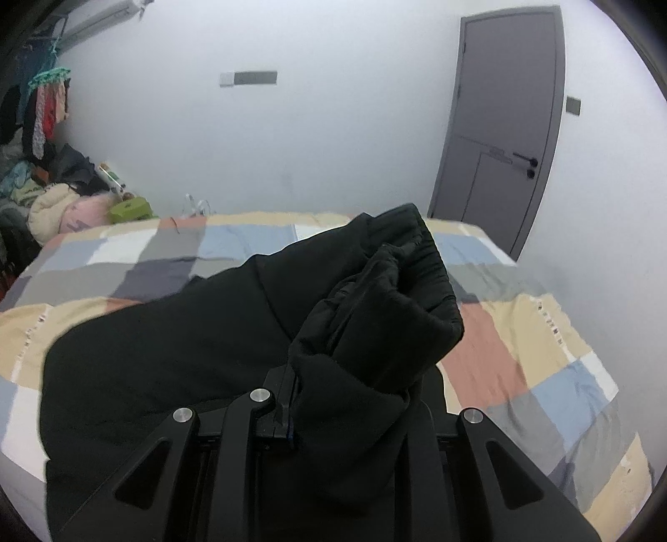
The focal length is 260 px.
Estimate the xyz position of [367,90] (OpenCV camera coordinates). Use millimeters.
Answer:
(248, -1170, 1266)

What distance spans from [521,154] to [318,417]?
1531 mm

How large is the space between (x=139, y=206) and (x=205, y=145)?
549 millimetres

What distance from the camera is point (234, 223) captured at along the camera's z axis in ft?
2.295

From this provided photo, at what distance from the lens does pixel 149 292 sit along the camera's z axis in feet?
1.413

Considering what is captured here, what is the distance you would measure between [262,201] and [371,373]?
5.518 ft

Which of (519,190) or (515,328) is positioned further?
(519,190)

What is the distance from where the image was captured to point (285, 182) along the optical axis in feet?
5.115

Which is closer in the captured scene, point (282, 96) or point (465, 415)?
point (465, 415)

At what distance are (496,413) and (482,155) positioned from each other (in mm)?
1545

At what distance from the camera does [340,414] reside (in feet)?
0.219

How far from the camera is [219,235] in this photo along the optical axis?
63.6 centimetres

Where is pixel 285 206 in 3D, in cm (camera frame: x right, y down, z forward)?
(-28.5, -48.7, 166.1)

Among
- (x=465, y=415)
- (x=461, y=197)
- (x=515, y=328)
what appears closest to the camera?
(x=465, y=415)

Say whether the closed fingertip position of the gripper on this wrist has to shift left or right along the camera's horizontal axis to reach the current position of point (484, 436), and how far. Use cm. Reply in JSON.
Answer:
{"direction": "right", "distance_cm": 4.3}

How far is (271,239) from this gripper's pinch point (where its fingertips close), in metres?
0.545

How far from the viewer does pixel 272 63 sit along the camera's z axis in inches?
42.34

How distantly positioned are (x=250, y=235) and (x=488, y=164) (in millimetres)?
1432

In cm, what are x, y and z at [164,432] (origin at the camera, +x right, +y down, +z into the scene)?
(-4.7, 4.4, 5.2)

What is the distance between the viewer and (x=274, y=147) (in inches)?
55.48

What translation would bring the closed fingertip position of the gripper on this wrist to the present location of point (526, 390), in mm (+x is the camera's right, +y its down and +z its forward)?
(352, 162, 191)

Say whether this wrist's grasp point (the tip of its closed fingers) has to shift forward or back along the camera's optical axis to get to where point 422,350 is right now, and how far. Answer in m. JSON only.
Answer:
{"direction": "back", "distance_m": 0.063}

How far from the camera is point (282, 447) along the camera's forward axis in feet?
0.205

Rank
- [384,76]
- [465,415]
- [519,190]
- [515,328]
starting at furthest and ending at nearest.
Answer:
[384,76] > [519,190] > [515,328] > [465,415]

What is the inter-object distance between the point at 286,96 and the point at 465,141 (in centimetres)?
119.9

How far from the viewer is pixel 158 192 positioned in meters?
1.379
